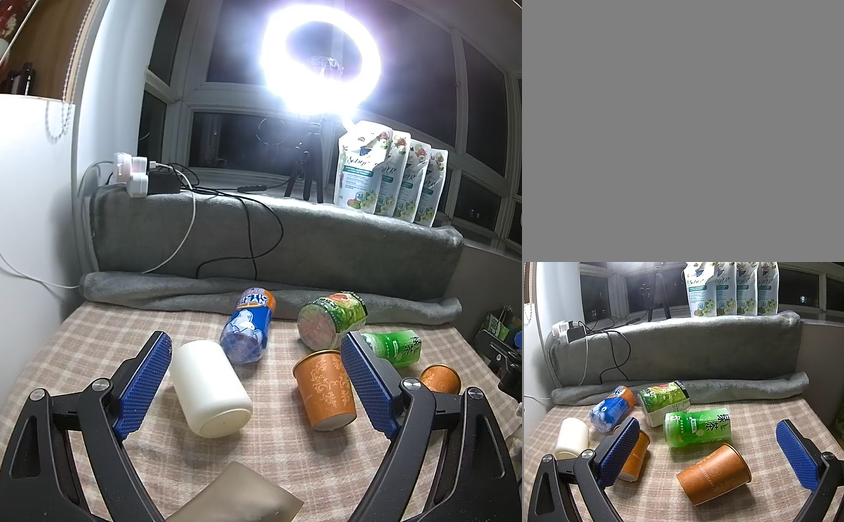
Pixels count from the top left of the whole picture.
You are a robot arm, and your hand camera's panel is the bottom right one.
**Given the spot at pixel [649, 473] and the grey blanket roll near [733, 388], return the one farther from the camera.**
Of the spot at pixel [649, 473] and the grey blanket roll near [733, 388], the one with the larger depth is the grey blanket roll near [733, 388].

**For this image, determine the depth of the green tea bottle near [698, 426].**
The depth of the green tea bottle near [698, 426] is 0.276 m.

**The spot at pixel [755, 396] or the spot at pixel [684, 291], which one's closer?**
Of the spot at pixel [684, 291] and the spot at pixel [755, 396], the lower depth value goes to the spot at pixel [755, 396].

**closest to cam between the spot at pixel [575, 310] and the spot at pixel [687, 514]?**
Of the spot at pixel [575, 310] and the spot at pixel [687, 514], the camera is closer to the spot at pixel [687, 514].

